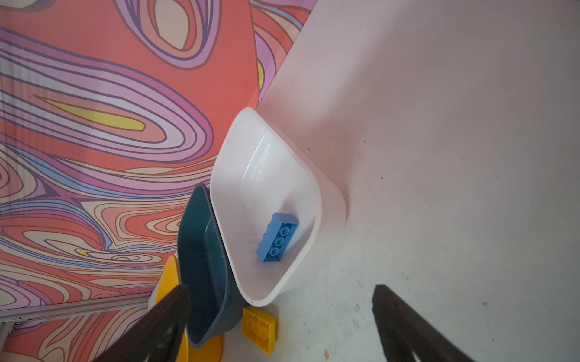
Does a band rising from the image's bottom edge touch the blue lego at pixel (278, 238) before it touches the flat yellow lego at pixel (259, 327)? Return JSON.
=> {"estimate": "no"}
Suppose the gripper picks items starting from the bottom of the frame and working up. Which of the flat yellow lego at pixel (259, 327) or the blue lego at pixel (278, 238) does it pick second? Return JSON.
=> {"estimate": "the blue lego"}
